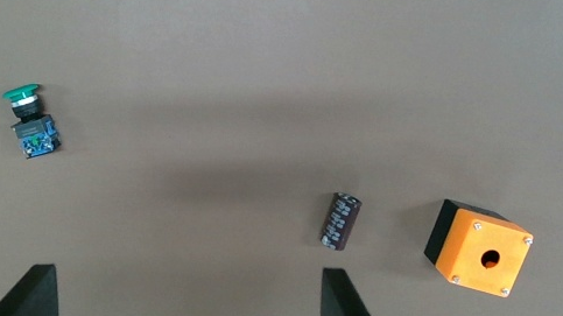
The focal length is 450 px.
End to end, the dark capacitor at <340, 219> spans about 7 cm.
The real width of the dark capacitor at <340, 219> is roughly 3 cm.
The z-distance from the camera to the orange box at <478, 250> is 49 cm.
